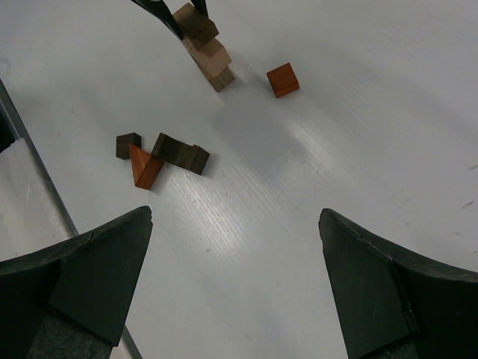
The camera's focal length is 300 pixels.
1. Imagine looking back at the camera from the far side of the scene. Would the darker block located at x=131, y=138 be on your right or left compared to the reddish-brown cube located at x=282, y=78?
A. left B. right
B.
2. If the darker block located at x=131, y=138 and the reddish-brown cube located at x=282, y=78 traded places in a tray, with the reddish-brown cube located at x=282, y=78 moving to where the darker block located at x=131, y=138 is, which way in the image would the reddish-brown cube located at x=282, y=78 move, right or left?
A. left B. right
A.
